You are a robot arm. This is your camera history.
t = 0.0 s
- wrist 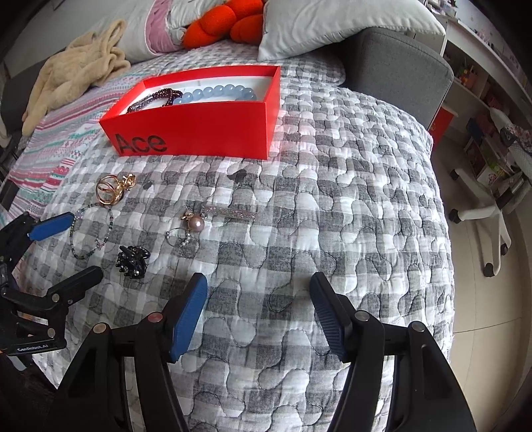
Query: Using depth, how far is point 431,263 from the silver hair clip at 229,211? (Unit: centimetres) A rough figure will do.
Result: Roughly 17 cm in a straight line.
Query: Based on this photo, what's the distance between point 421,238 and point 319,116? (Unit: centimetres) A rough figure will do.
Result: Somewhere around 17 cm.
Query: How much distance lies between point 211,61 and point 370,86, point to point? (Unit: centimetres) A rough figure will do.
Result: About 36 cm apart.
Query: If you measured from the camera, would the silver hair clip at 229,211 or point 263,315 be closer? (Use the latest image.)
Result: That's point 263,315.
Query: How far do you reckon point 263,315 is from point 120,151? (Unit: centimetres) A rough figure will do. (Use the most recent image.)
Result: Straight line: 23 cm.
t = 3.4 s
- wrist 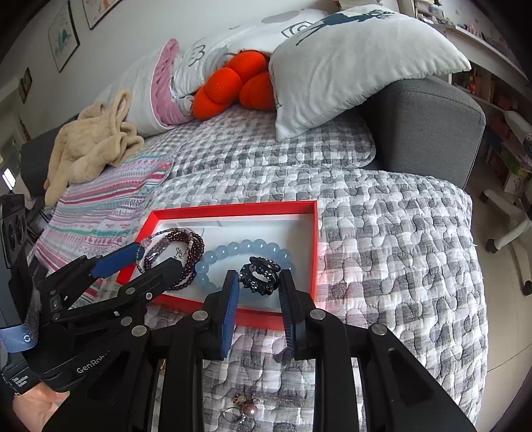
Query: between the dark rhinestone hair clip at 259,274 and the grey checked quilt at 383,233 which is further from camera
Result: The more distant is the grey checked quilt.
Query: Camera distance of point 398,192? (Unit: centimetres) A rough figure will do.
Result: 21 cm from the camera.
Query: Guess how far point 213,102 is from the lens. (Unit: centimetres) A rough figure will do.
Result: About 58 cm from the camera.
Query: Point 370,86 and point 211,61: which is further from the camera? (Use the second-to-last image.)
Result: It would be point 211,61.
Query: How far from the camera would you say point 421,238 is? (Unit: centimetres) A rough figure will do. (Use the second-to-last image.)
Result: 13 cm or so.
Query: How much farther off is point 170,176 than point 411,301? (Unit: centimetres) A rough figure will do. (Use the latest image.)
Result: Point 170,176 is 29 cm farther back.
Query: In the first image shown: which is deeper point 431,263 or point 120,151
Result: Looks like point 120,151.
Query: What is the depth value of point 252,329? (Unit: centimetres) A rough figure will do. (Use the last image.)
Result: Estimated at 16 cm.
